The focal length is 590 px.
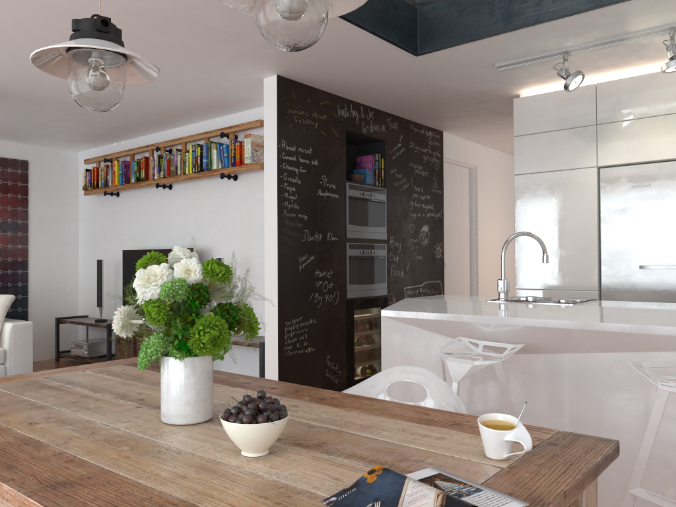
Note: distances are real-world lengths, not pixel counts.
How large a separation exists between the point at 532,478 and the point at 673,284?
11.5 ft

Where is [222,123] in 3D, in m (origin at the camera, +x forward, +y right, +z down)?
(5.50, -1.08, -1.22)

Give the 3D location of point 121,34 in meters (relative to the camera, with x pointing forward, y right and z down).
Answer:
(1.86, -0.69, -0.69)

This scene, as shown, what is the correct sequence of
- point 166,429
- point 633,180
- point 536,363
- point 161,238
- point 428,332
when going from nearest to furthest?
point 166,429, point 536,363, point 428,332, point 633,180, point 161,238

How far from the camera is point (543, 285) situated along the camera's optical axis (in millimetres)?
4553

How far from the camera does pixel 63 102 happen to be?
4.99 m

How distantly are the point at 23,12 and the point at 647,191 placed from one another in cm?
409

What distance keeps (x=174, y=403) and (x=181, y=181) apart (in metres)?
4.51

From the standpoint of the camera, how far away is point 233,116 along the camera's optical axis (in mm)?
5407

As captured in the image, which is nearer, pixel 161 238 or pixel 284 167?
pixel 284 167

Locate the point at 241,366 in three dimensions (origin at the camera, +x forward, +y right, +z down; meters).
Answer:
(5.31, -0.87, 1.03)

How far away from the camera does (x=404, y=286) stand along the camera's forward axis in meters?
5.56

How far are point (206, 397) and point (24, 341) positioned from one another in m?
4.63

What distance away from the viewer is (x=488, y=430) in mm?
1173

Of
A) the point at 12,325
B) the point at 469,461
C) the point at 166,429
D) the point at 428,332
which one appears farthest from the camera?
the point at 12,325

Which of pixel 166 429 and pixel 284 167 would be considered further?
pixel 284 167

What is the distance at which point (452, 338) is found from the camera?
2993mm

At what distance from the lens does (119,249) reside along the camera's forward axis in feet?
21.7

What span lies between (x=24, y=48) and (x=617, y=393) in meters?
3.92

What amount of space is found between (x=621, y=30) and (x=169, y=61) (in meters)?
2.88

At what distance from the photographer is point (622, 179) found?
13.8ft

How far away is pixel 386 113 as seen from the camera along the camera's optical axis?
537cm

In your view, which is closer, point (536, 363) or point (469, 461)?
point (469, 461)
